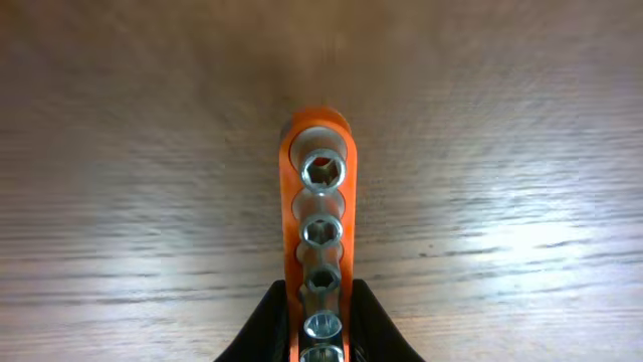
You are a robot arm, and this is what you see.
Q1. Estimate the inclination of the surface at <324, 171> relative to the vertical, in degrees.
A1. Around 57°

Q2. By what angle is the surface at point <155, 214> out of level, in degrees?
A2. Around 0°

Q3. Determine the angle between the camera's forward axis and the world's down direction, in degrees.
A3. Around 26°

